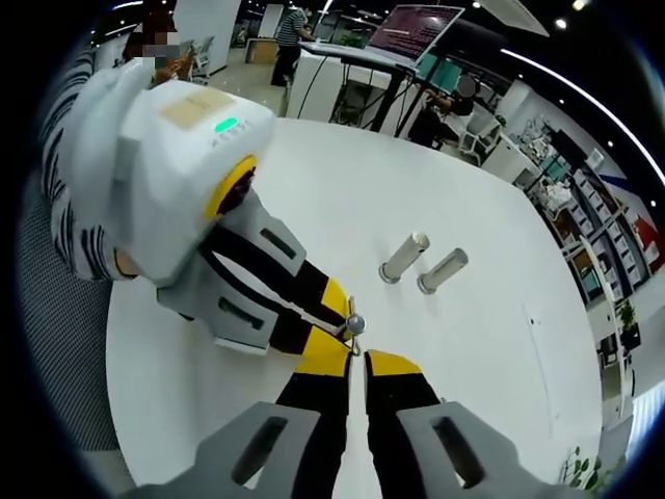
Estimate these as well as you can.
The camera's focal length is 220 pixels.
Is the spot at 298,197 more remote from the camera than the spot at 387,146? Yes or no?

no

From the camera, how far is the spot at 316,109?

61.9 inches

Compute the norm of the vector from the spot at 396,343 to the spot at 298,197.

7.9 inches

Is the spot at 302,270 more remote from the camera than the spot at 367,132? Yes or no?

no

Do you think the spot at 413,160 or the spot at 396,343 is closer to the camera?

the spot at 396,343

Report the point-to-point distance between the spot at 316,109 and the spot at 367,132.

59.7 inches

